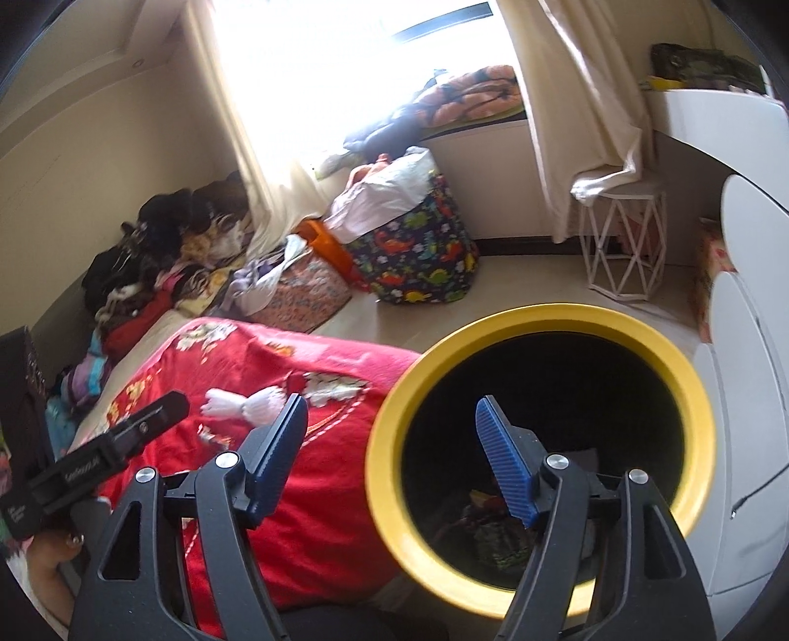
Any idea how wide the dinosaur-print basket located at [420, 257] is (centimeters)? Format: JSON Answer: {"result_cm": 49.2}
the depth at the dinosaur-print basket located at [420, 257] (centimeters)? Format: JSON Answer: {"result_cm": 113.3}
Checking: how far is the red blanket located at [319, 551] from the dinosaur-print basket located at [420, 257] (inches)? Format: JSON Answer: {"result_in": 41.3}
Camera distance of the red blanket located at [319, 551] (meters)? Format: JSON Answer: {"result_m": 0.198}
